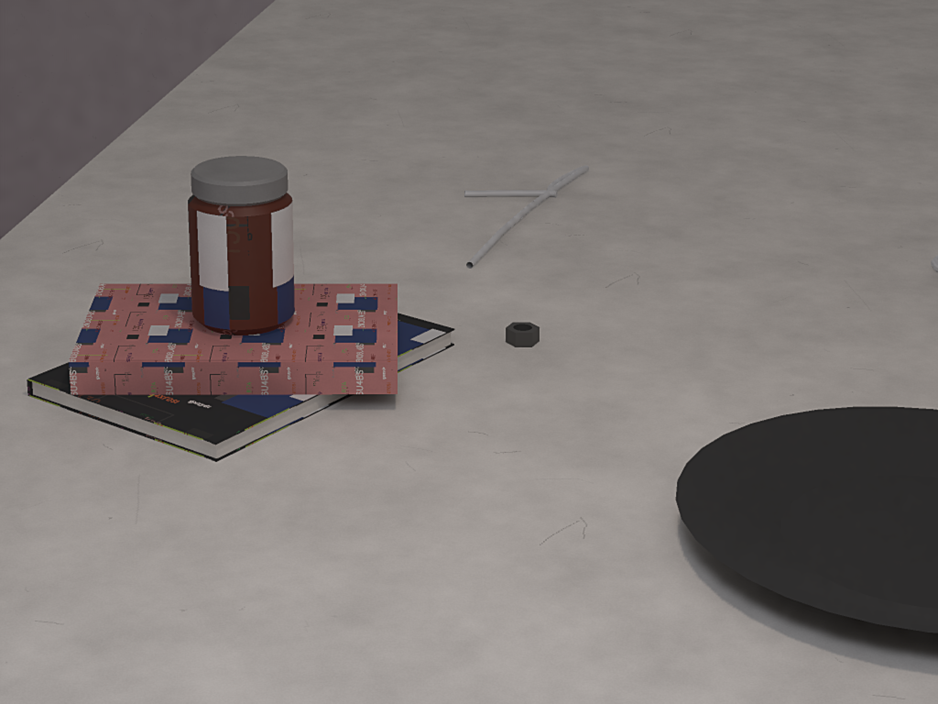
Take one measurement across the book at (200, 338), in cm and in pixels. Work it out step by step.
Physical size ≈ 19.2 cm
Endpoints: (78, 338), (397, 338)
Apparent size = 397 − 78 = 319 px
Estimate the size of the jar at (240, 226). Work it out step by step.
Physical size ≈ 10.9 cm
Endpoints: (239, 156), (242, 334)
Apparent size = √((242 − 239)² + (334 − 156)²) = 178 px
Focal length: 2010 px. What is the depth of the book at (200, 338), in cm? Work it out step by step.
Distance = focal length × physical size ÷ apparent size = 2010 × 19.2 ÷ 319 = 121.0 cm
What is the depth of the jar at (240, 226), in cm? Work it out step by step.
Distance = focal length × physical size ÷ apparent size = 2010 × 10.9 ÷ 178 = 123.1 cm
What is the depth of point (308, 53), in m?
2.035
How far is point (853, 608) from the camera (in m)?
0.951
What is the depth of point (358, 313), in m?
1.256
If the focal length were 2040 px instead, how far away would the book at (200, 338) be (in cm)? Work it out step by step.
Distance = focal length × physical size ÷ apparent size = 2040 × 19.2 ÷ 319 = 122.8 cm
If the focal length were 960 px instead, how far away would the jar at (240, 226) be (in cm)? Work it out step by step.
Distance = focal length × physical size ÷ apparent size = 960 × 10.9 ÷ 178 = 58.8 cm
